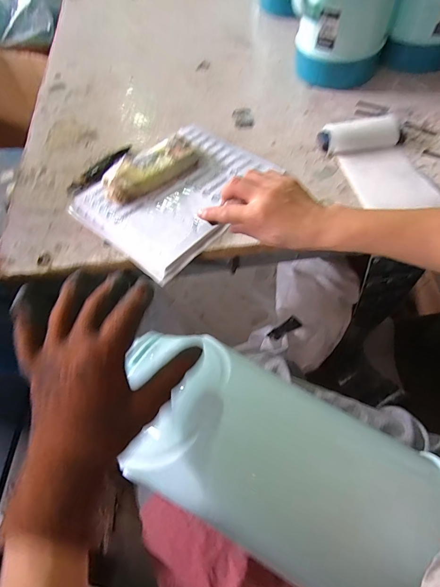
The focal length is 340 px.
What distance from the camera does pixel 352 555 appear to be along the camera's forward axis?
0.849 ft

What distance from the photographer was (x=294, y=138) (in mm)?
581

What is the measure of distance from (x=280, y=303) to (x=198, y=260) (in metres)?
0.182

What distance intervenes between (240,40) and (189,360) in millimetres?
815

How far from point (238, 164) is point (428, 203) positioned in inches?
11.02

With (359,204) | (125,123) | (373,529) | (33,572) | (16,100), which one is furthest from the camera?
(16,100)

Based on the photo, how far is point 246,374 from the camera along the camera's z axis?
31.0cm

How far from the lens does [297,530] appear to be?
26.5cm

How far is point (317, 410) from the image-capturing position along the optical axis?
315 millimetres

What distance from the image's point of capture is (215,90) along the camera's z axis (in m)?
0.669

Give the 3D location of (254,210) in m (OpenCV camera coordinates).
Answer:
(0.036, -0.086, 0.352)

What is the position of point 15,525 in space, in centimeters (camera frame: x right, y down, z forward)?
(-10.3, 11.6, 17.0)

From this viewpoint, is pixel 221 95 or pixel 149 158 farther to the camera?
pixel 221 95

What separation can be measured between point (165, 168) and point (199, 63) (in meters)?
0.402

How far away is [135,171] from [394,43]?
22.16 inches

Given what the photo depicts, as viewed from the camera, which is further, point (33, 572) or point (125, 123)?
point (125, 123)

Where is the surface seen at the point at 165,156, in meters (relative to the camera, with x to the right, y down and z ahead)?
(-0.081, -0.204, 0.507)

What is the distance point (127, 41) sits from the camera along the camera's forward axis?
2.666ft

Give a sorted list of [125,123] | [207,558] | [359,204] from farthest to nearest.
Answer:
[125,123] > [359,204] > [207,558]

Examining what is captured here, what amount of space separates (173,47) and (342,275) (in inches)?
26.15

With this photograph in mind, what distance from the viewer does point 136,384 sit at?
0.289 metres

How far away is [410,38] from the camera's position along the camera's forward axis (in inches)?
24.77

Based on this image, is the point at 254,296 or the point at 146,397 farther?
the point at 254,296
